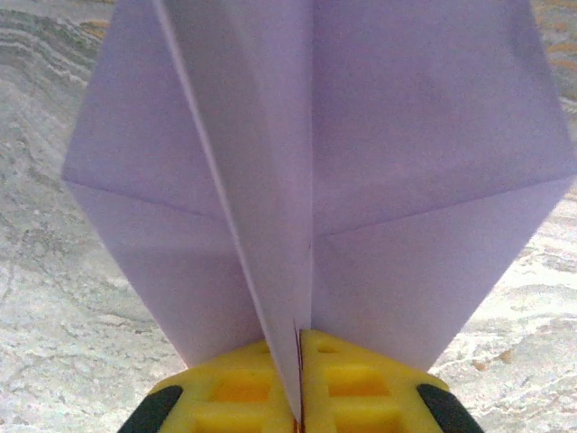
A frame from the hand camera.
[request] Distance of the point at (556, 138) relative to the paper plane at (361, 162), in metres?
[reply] The distance of the paper plane at (361, 162) from the point at (556, 138) is about 0.047 m.
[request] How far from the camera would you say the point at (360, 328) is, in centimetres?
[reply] The estimated depth of the point at (360, 328) from the camera is 9.5 cm.
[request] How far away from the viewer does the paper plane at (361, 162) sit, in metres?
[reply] Seen from the camera, the paper plane at (361, 162) lies at a depth of 0.083 m.
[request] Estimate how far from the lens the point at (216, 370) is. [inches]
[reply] From the viewpoint of this photo, the point at (216, 370) is 2.7 in away.
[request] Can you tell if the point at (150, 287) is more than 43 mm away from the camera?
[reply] yes
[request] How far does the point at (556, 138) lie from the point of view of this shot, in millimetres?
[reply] Relative to the camera, the point at (556, 138) sits at a depth of 82 mm.
